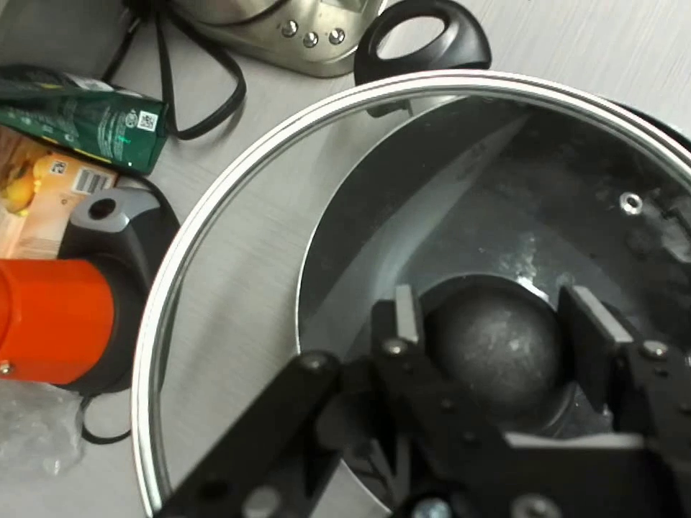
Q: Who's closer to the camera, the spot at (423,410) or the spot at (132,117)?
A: The spot at (423,410) is nearer.
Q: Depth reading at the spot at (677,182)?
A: 21.0 cm, roughly.
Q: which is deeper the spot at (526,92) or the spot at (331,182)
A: The spot at (331,182), it's more distant.
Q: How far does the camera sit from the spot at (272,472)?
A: 8.7 cm, roughly.
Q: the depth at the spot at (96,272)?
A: That's 43.1 cm.
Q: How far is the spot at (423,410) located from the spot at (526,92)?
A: I'd say 17.4 cm.
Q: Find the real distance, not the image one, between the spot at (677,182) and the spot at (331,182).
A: Approximately 28.2 cm.
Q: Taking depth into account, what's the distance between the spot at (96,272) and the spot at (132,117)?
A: approx 14.4 cm
